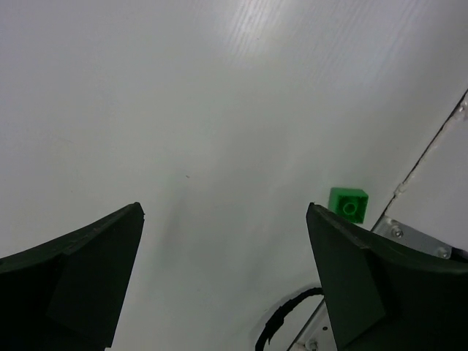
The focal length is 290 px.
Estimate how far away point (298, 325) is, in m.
0.359
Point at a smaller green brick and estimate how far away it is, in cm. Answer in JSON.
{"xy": [348, 202], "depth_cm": 28.6}
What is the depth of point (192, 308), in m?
0.359
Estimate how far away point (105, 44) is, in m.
0.271
